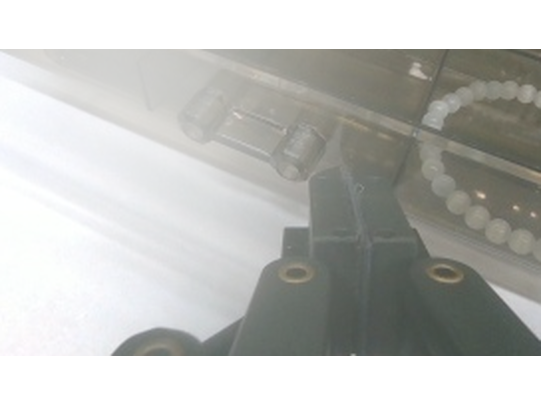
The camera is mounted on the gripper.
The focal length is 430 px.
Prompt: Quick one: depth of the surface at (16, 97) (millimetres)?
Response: ~180mm

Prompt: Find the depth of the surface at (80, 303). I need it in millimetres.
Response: ~135mm

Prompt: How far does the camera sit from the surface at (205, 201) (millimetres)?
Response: ~155mm

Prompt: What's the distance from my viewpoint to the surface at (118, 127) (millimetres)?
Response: ~173mm

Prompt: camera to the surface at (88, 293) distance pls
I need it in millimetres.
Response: ~136mm

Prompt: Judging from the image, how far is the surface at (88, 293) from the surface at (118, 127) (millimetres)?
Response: ~67mm

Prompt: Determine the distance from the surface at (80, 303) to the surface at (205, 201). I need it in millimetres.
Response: ~50mm

